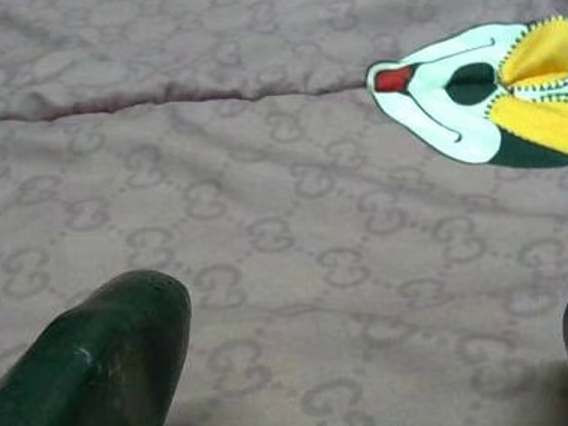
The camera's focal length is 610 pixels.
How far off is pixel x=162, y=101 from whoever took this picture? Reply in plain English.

The camera is separated from pixel x=162, y=101 by 22.8cm.

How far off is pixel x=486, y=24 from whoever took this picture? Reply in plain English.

The camera is separated from pixel x=486, y=24 by 25.6cm.

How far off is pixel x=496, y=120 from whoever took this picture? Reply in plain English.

The camera is separated from pixel x=496, y=120 by 21.4cm.

